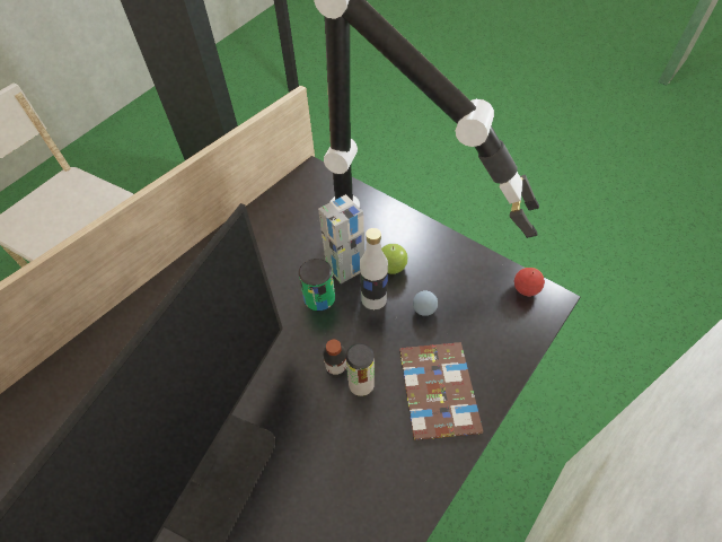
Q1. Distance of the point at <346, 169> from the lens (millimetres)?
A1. Approx. 1134 mm.

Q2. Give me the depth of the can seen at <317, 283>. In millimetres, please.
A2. Approx. 1028 mm.

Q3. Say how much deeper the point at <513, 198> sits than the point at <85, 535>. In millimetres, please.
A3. Approx. 434 mm.

